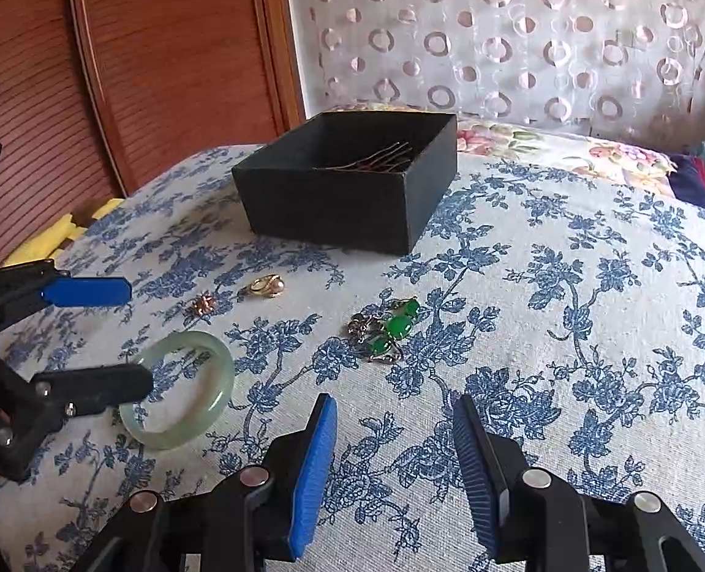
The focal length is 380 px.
Please tell me the depth of the surface at (661, 295) as seen from the camera. (Unit: cm)
=> 17.1
Please tell me the depth of the surface at (317, 96) as seen from the camera. (Unit: cm)
=> 222.5
What is the distance between the camera and the surface at (128, 133) (cm)?
=> 81.7
Is the surface at (482, 105) set back farther from the camera than the surface at (337, 112)? Return a boolean.
=> true
Could you estimate how far the surface at (628, 57) is from the camera (cm)?
=> 124.5
Find the distance between the surface at (337, 112) and the surface at (237, 475). (Unit: cm)
=> 31.1
Could you estimate how far the surface at (237, 475) is from the camera (cm)?
=> 7.6
How distant is the surface at (482, 105) from the surface at (128, 133) (cm)?
=> 175.8
